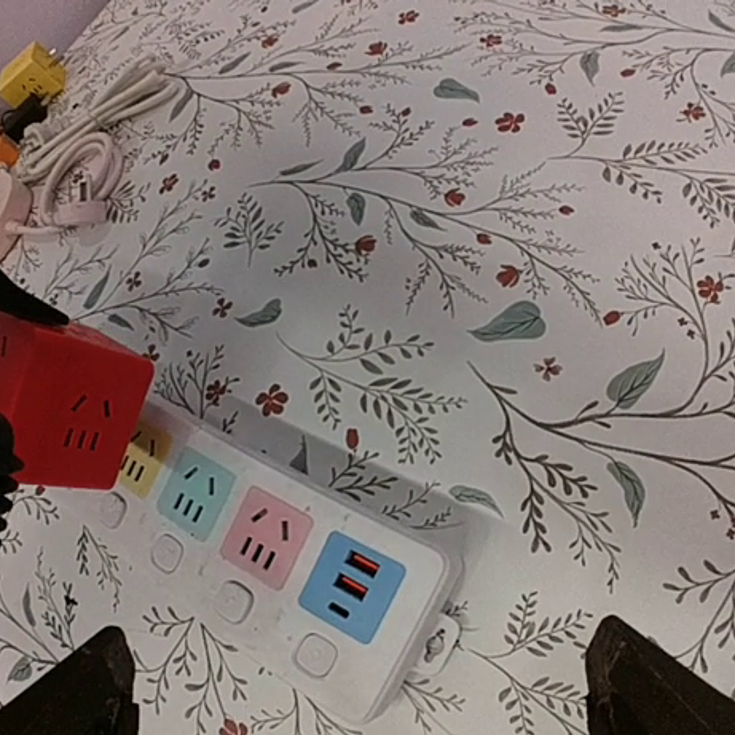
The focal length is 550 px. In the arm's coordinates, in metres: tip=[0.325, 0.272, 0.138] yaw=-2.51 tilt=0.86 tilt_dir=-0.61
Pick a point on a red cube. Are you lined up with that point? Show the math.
Red cube: pixel (69, 386)
Going straight down, the gripper lands at: (469, 613)
Gap right in the picture ~ -0.118 m
Gap up in the picture ~ 0.079 m
Picture right, in the arm's axes = (cos(yaw), sin(yaw)) = (cos(-2.51), sin(-2.51)) = (-0.807, -0.590)
Picture up, in the arm's axes = (-sin(yaw), cos(yaw)) = (0.590, -0.807)
Move = gap right * picture right + gap up * picture up = -0.118 * (-0.807, -0.590) + 0.079 * (0.590, -0.807) = (0.142, 0.006) m
New position = tip + move = (0.325, 0.272) + (0.142, 0.006) = (0.467, 0.278) m
Distance to move = sqrt(0.142**2 + 0.006**2) = 0.142 m
Lined up (within 0.02 m)? 0.142 >= 0.02, so no
